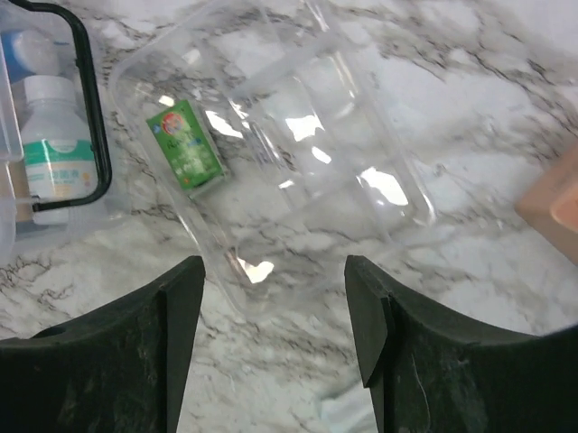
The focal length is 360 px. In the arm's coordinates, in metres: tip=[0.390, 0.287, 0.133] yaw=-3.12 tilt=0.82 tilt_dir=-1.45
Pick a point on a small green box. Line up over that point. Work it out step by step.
Small green box: pixel (183, 142)
Going straight down, the gripper lands at: (296, 232)
Gap right in the image ≈ -0.075 m
Gap up in the image ≈ 0.065 m
Image right, in the arm's axes = (cos(yaw), sin(yaw)) = (cos(-3.12), sin(-3.12)) = (-1.000, -0.022)
Image up, in the arm's axes = (-sin(yaw), cos(yaw)) = (0.022, -1.000)
Move = gap right × image right + gap up × image up = -0.075 × (-1.000, -0.022) + 0.065 × (0.022, -1.000) = (0.076, -0.063) m
New position = tip + move = (0.390, 0.287) + (0.076, -0.063) = (0.466, 0.224) m
Length of the move = √(0.076² + (-0.063)²) = 0.099 m
Lined up before the move (within 0.02 m)? 0.099 ≥ 0.02, so no
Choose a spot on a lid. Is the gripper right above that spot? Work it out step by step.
Lid: pixel (39, 86)
Going straight down, the gripper lands at: (296, 232)
Gap right in the image ≈ -0.168 m
Gap up in the image ≈ 0.102 m
Image right, in the arm's axes = (cos(yaw), sin(yaw)) = (cos(-3.12), sin(-3.12)) = (-1.000, -0.022)
Image up, in the arm's axes = (-sin(yaw), cos(yaw)) = (0.022, -1.000)
Move = gap right × image right + gap up × image up = -0.168 × (-1.000, -0.022) + 0.102 × (0.022, -1.000) = (0.170, -0.098) m
New position = tip + move = (0.390, 0.287) + (0.170, -0.098) = (0.560, 0.189) m
Length of the move = √(0.170² + (-0.098)²) = 0.196 m
Lined up (within 0.02 m)? 0.196 ≥ 0.02, so no
